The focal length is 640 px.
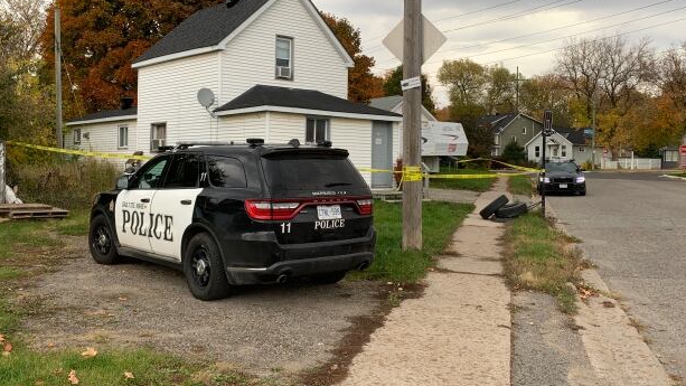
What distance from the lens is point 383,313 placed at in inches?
251

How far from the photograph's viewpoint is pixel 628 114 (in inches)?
3029

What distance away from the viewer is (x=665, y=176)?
46.5 meters

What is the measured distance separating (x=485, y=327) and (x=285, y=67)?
18.1 meters

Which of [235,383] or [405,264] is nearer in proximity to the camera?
[235,383]

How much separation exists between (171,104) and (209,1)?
1728 cm

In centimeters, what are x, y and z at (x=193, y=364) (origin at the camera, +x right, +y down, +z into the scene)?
(-109, 124, 466)

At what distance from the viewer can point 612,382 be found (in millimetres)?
4648

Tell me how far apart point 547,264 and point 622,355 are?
362 centimetres

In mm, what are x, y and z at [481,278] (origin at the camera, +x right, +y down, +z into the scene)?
(1789, 1095, 8286)

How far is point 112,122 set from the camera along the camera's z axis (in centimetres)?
2863

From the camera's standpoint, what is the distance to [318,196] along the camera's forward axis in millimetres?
6463

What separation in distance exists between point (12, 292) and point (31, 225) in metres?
6.46

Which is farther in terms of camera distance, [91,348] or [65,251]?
[65,251]

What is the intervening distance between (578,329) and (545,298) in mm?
1204

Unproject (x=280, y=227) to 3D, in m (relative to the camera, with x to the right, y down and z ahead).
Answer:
(-0.61, 0.33, 6.19)

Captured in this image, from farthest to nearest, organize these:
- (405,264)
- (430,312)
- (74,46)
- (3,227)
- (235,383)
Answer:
(74,46)
(3,227)
(405,264)
(430,312)
(235,383)

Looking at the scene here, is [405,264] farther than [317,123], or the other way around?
[317,123]

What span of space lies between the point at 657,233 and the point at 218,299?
972cm

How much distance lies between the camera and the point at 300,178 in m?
6.48

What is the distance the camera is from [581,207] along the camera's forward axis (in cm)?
1922

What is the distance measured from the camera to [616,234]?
12845 millimetres

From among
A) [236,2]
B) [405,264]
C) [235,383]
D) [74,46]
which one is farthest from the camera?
[74,46]
